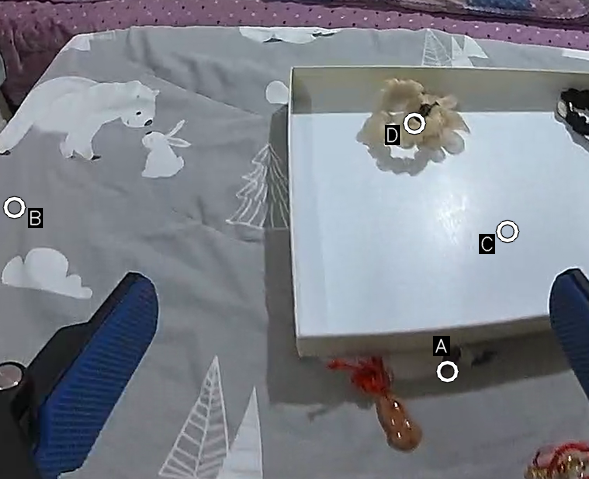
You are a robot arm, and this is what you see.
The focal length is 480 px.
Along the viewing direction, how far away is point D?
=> That's 36.3 cm.
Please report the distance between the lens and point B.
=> Maybe 34.1 cm.
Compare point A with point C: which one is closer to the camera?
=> The nearer one is point A.
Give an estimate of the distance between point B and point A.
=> Roughly 33.8 cm in a straight line.
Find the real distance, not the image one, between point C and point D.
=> Looks like 11.3 cm.
